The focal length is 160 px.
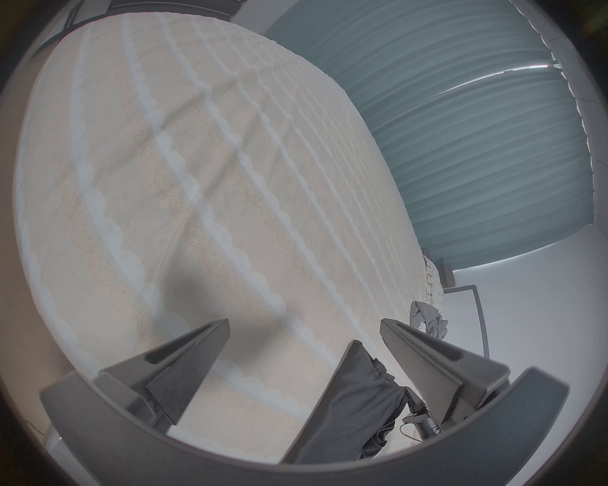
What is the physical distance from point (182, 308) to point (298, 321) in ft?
0.384

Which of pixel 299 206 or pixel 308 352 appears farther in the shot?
pixel 299 206

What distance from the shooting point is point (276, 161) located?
0.680ft

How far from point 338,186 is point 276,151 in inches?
6.03

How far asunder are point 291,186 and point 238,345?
19.4 cm

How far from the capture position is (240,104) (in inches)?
7.09

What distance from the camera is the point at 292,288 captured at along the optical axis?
179mm

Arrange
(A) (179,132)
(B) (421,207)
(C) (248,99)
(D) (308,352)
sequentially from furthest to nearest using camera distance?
(B) (421,207)
(C) (248,99)
(D) (308,352)
(A) (179,132)

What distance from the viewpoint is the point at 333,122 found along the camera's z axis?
0.422 m

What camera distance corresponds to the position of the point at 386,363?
312 millimetres

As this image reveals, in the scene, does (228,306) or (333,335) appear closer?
(228,306)

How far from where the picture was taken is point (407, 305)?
0.527 metres

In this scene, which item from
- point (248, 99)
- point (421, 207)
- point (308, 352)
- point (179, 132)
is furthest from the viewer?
point (421, 207)

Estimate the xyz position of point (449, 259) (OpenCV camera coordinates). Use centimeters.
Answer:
(158.7, 18.1, 141.0)

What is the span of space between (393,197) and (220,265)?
887 mm

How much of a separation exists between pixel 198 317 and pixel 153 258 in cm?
5.4

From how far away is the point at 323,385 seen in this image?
0.171m

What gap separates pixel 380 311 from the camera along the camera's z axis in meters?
0.333

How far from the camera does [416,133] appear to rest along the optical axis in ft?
3.353

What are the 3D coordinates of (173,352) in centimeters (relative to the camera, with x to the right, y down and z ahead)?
(-5.3, 4.5, 4.8)

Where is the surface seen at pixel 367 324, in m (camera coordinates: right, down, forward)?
(0.121, 0.154, 0.279)

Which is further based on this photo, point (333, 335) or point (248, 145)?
point (333, 335)

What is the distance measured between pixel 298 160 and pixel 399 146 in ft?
4.645
